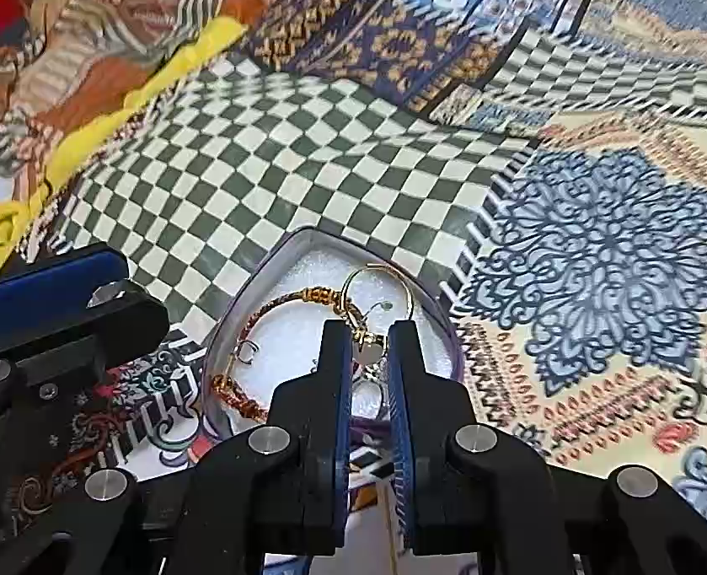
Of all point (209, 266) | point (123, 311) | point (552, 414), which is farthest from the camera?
point (209, 266)

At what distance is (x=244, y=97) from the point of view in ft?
1.02

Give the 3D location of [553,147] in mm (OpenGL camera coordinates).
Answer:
(108, 73, -259)

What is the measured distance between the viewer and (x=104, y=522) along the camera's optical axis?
0.200ft

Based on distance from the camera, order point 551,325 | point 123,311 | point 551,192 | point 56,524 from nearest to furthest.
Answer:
point 56,524, point 123,311, point 551,325, point 551,192

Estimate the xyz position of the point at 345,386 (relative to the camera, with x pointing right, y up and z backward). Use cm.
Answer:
(-0.2, -1.9, -9.8)

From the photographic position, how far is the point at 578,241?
8.53 inches

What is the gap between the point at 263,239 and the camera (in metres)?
0.26

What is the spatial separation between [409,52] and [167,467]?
31.7 cm

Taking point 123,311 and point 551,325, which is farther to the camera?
point 551,325

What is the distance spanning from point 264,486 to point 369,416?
112mm

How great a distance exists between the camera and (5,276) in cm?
12.4

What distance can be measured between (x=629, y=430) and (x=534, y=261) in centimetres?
8.7

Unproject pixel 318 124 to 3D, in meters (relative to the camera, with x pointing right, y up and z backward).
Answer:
(-0.021, 0.095, -0.295)

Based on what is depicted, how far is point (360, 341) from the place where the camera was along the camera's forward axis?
0.20 m

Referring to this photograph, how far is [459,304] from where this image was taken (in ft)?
0.74

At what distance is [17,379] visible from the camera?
100 mm

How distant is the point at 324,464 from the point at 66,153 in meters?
0.42

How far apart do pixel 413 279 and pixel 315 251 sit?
0.160 feet

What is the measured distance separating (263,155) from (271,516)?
0.24 meters

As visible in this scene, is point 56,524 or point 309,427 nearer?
point 56,524

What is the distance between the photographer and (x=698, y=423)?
0.15 metres

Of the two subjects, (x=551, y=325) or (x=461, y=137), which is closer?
(x=551, y=325)
